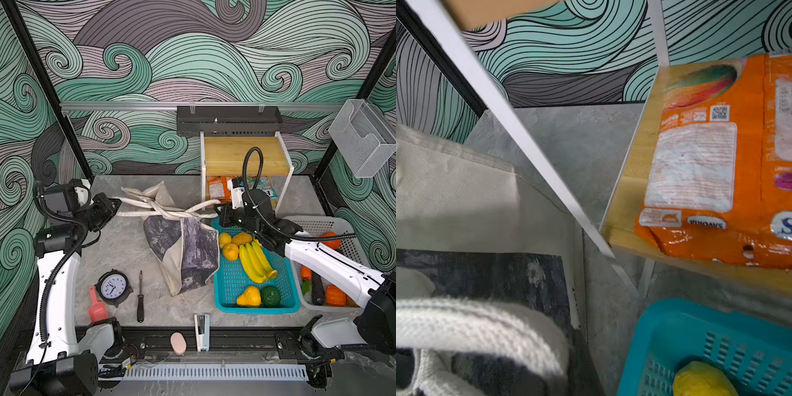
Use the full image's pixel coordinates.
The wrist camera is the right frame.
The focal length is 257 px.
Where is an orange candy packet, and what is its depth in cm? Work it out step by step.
Location: (773, 160)
Endpoints: (771, 267), (791, 55)
Apparent span = √((791 - 771)² + (267 - 55)²) = 213 px
Physical span ≈ 13.7 cm
Depth = focal length × physical span / apparent span = 257 × 13.7 / 213 = 16.5 cm
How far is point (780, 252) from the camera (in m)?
0.146
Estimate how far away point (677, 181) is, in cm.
18.0
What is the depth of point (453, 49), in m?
0.087
